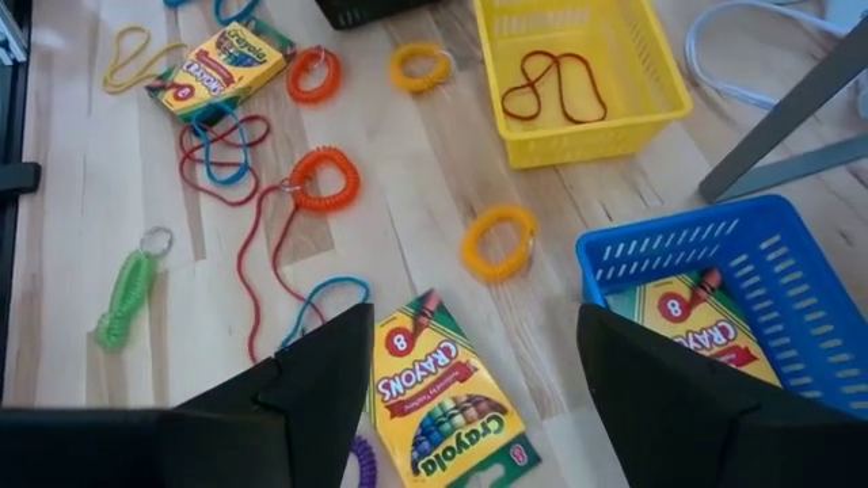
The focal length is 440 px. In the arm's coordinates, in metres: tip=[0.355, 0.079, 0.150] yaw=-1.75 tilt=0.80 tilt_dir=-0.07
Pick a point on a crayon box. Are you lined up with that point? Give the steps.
Crayon box: pixel (441, 399)
Where the gripper would land if it went straight down: (481, 394)
Offset right in the picture ≈ -0.022 m
Offset up in the picture ≈ -0.002 m
Picture right, in the arm's axes = (cos(yaw), sin(yaw)) = (cos(-1.75), sin(-1.75)) = (-0.178, -0.984)
Picture up, in the arm's axes = (-sin(yaw), cos(yaw)) = (0.984, -0.178)
Move = offset right · picture right + offset up · picture up = -0.022 · (-0.178, -0.984) + (-0.002) · (0.984, -0.178) = (0.002, 0.022) m
Target = tip + move = (0.355, 0.079) + (0.002, 0.022) = (0.357, 0.101) m
Distance to move = √(0.002² + 0.022²) = 0.022 m
Lined up (within 0.02 m)? 0.022 ≥ 0.02, so no
